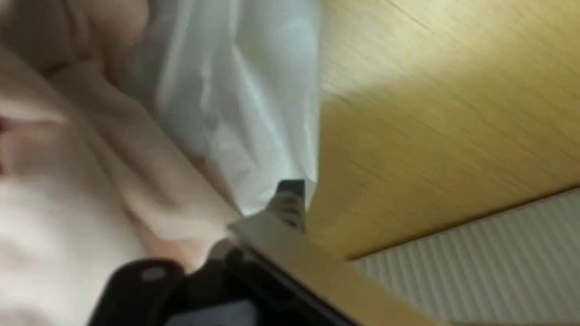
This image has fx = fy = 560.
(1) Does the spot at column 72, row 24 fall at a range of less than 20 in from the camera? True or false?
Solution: true
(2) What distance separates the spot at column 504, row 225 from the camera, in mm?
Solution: 297 mm, roughly.
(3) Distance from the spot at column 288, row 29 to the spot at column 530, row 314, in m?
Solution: 0.173 m or so.
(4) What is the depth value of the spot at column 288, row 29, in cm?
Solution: About 20.0 cm from the camera.
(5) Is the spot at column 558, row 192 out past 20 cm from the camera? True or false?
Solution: true
